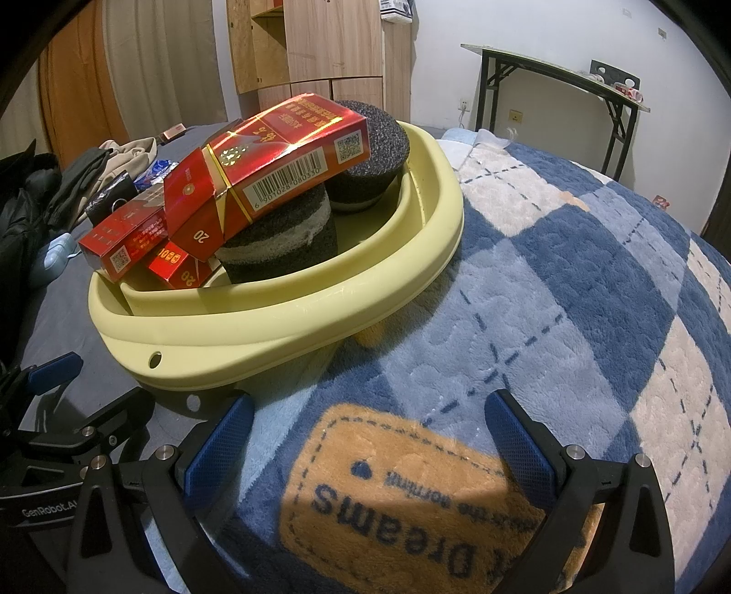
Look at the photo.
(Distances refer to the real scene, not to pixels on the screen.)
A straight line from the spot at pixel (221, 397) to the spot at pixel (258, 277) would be 6cm long.
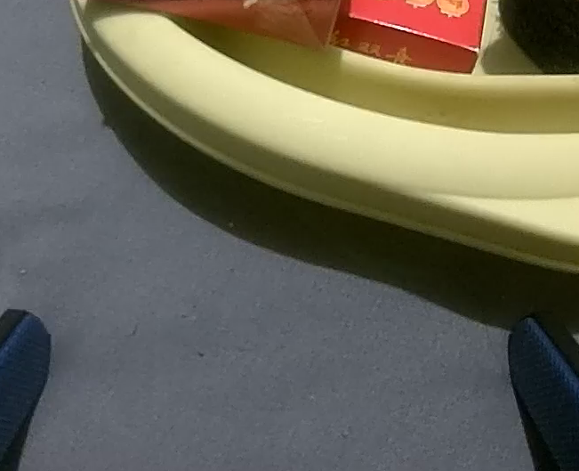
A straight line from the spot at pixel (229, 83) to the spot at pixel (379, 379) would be 6cm long.
